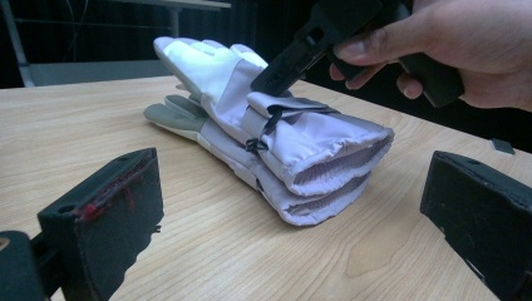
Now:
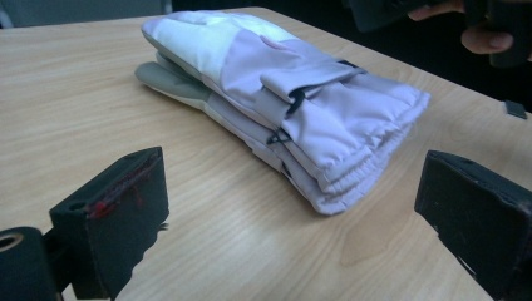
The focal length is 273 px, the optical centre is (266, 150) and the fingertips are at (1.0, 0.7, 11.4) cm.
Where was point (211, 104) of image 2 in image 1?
[203, 133]
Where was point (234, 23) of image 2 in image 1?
[237, 55]
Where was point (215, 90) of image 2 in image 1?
[210, 115]
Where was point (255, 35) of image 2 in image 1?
[253, 66]
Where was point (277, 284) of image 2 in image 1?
[286, 291]
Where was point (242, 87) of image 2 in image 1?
[236, 112]
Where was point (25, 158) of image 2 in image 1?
[50, 184]
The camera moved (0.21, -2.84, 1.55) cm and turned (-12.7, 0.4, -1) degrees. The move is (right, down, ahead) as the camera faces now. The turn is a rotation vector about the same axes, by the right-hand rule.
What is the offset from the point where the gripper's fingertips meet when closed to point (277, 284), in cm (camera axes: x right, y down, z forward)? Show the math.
In image 1: (286, 291)
Lens distortion: small
Without the rotation = (286, 291) rotated by (12.7, -0.4, 1) degrees = (281, 221)
Parallax in y = 221 - 284 = -63 px
Pixels from centre = 221 - 150 = 71 px
Depth = (focal length * move down - pixels from centre * move ahead) / parallax = (273 * (-2.84) - 71 * 1.55) / (-63) = (-775.32 - 110.05) / (-63) = -885.37 / (-63) = 14.1 cm
Right of the camera = (x - centre x) * depth / focal length = (277 - 266) * 14.1 / 273 = 0.6 cm
Down from the camera = (y - centre y) * depth / focal length = (284 - 150) * 14.1 / 273 = 6.9 cm
Offset = (right, down, depth) - fingertips = (0.6, 6.9, 14.1) - (1.0, 0.7, 11.4) = (-0.4, 6.2, 2.7) cm
Between the fingers? no
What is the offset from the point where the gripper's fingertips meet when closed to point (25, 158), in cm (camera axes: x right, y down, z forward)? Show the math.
In image 1: (50, 184)
Lens distortion: small
Without the rotation = (50, 184) rotated by (12.7, -0.4, 1) degrees = (47, 119)
Parallax in y = 119 - 158 = -39 px
Pixels from centre = 119 - 150 = -31 px
Depth = (focal length * move down - pixels from centre * move ahead) / parallax = (273 * (-2.84) - (-31) * 1.55) / (-39) = (-775.32 - (-48.05)) / (-39) = -727.27 / (-39) = 18.6 cm
Right of the camera: about -16.6 cm
Down from the camera: about 0.5 cm
Offset = (right, down, depth) - fingertips = (-16.6, 0.5, 18.6) - (1.0, 0.7, 11.4) = (-17.6, -0.2, 7.2) cm
Between the fingers? no
